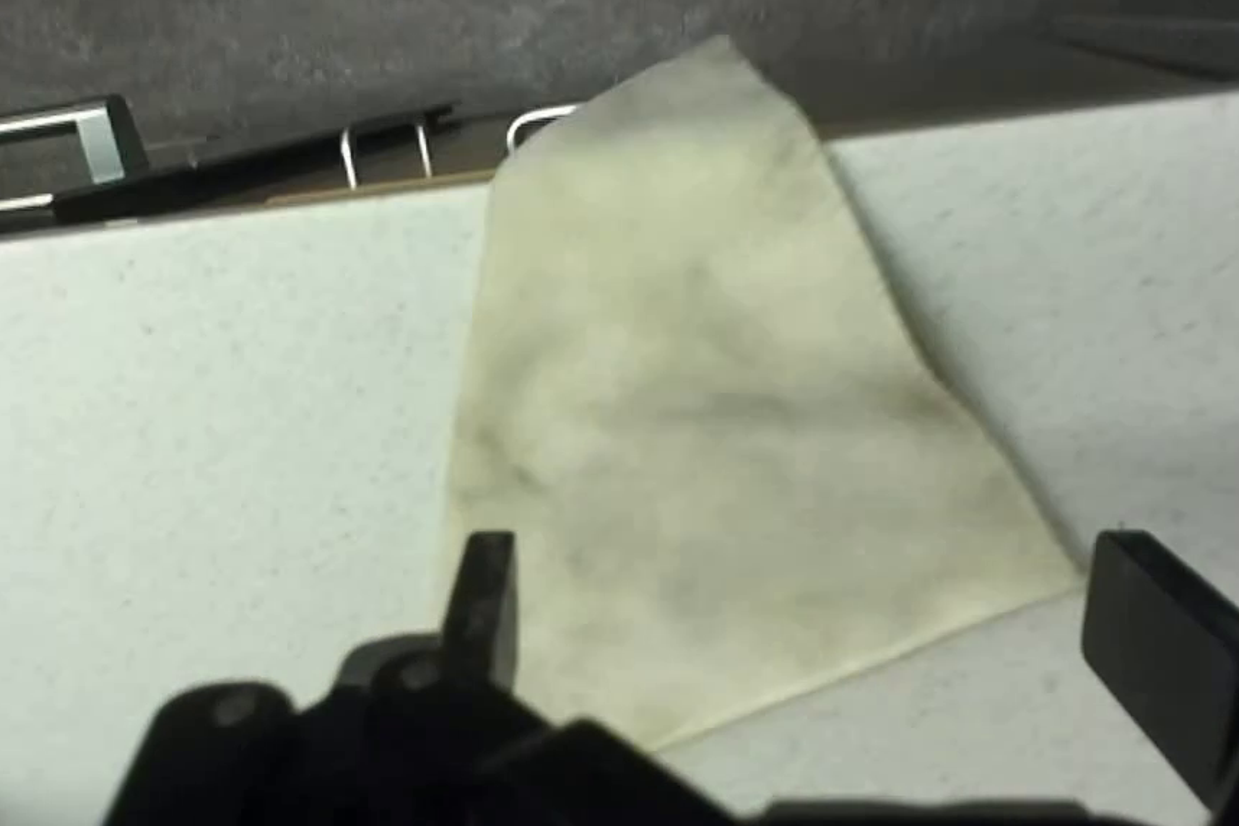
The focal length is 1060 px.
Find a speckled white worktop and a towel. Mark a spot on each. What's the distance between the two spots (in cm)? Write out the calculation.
Speckled white worktop: at (142, 487), depth ~ 41.9 cm
Towel: at (702, 458), depth ~ 34.8 cm
Offset across the image ~ 21.5 cm
Depth offset = 41.9 - 34.8 = 7.1 cm
Total distance = sqrt(offset across the image**2 + depth offset**2) = sqrt(21.5**2 + 7.1**2) = 22.6 cm
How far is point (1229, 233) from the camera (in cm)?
28.4
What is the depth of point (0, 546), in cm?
45.2
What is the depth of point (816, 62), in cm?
115.4
